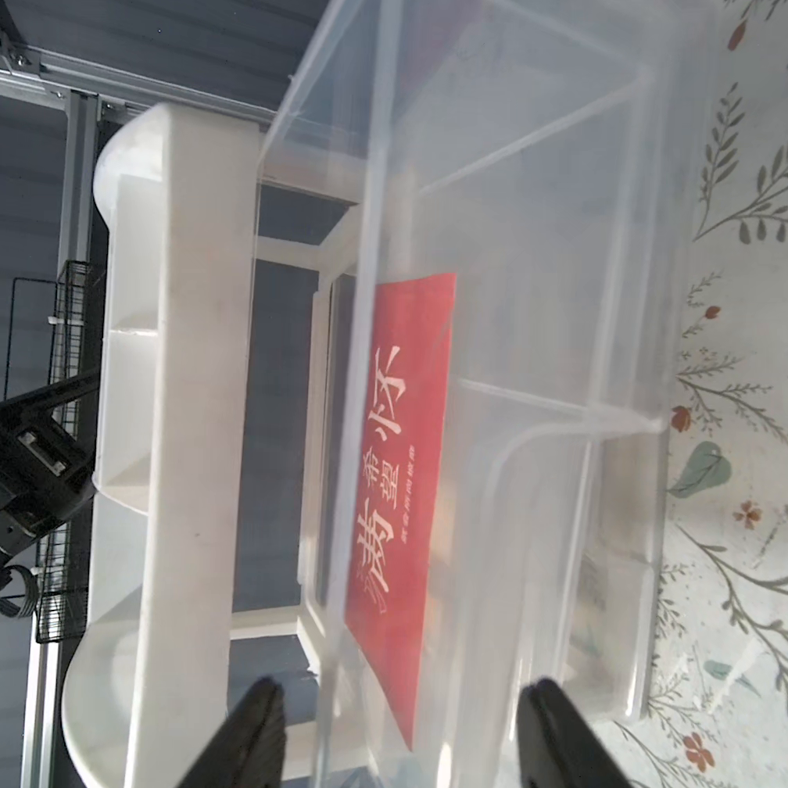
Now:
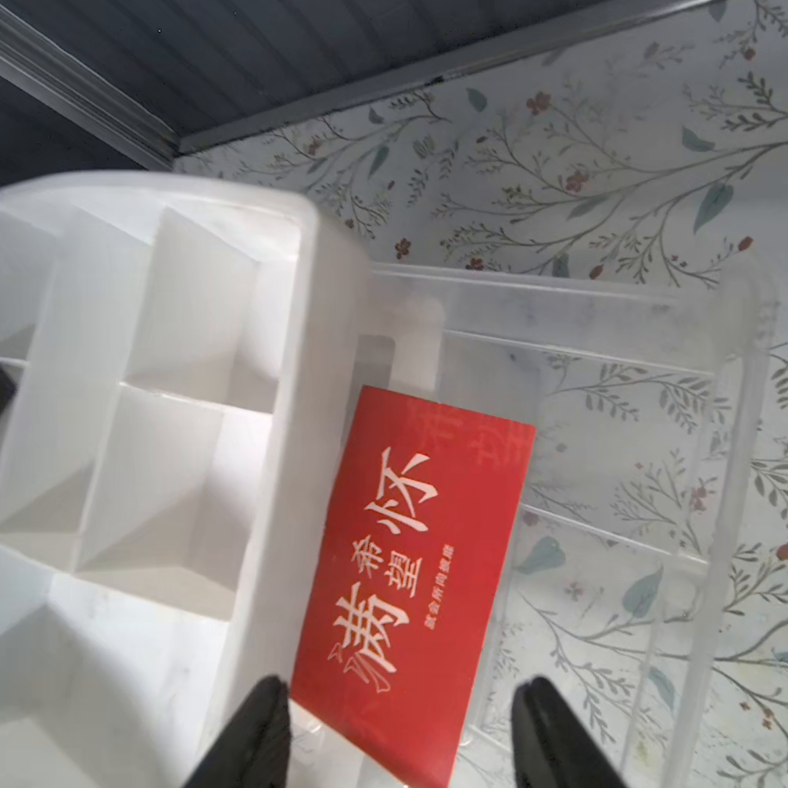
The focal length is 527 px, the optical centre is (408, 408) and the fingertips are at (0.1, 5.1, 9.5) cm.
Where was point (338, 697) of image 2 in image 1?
[362, 619]
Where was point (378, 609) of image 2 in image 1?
[378, 524]
